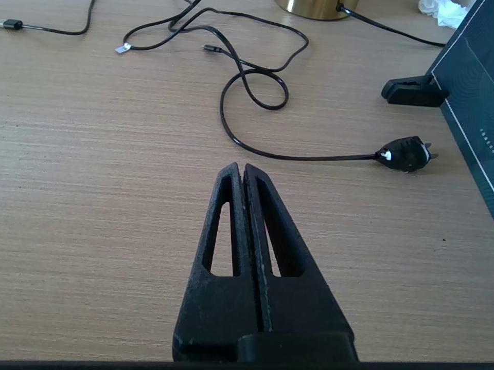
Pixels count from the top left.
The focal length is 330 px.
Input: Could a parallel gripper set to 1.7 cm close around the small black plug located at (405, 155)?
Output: No
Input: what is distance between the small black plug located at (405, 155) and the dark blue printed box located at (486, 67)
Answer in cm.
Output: 10.9 cm
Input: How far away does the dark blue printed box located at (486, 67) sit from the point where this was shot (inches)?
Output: 11.5 in
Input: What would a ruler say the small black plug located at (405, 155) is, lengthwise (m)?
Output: 0.044 m
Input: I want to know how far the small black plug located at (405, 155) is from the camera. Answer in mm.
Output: 287 mm
